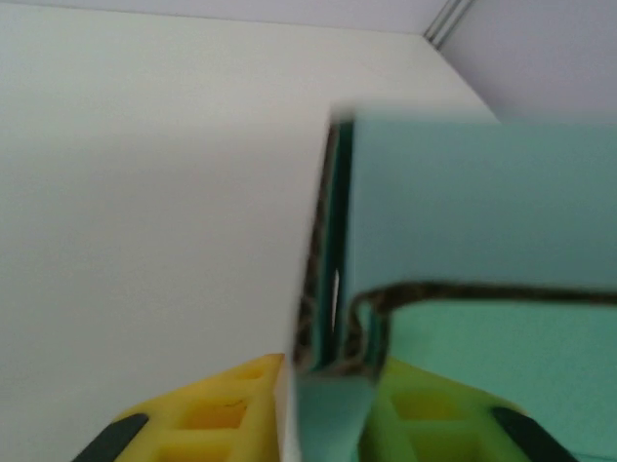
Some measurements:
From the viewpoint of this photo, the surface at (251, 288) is 28.2 cm away.
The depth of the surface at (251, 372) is 8.0 cm.
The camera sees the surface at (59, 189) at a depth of 25.8 cm.
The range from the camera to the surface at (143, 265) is 25.6 cm.
